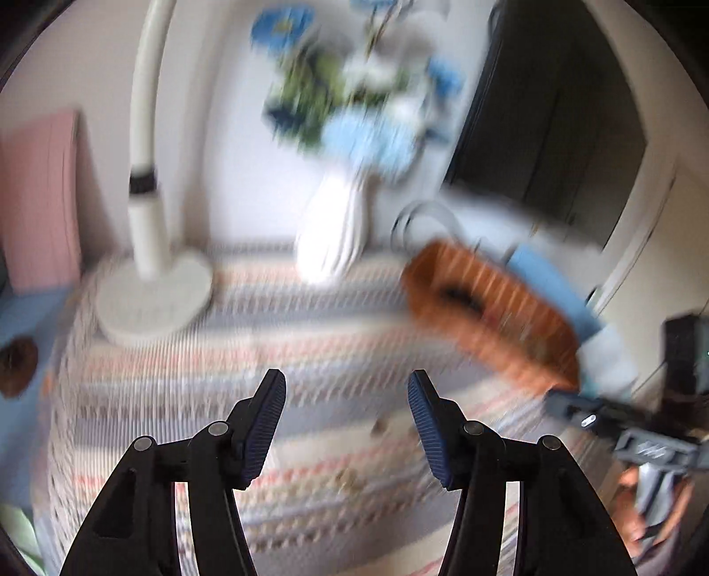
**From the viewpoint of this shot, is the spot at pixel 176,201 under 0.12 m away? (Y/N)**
N

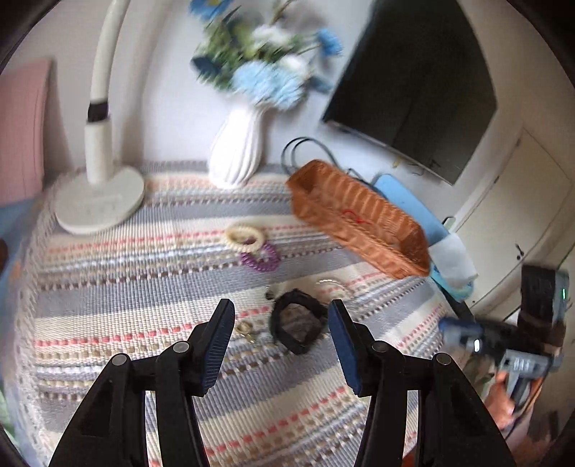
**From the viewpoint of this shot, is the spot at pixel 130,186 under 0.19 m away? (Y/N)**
N

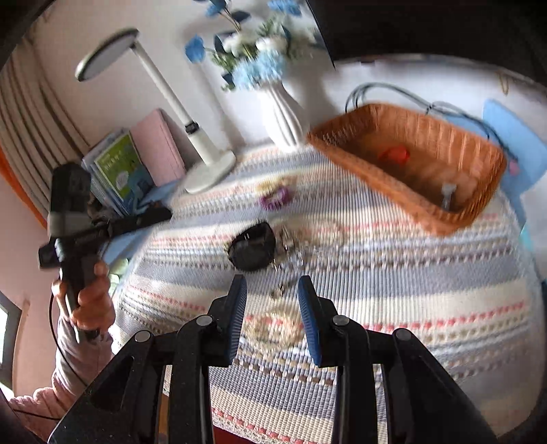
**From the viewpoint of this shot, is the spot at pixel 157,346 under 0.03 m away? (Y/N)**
N

